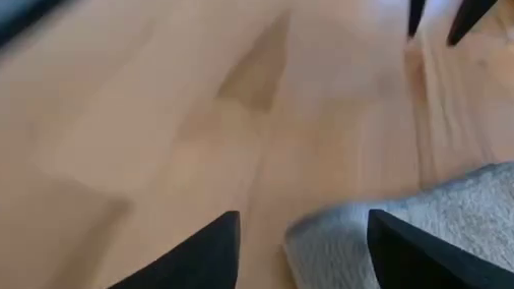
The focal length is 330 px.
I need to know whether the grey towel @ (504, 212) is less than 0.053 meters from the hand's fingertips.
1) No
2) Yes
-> 1) No
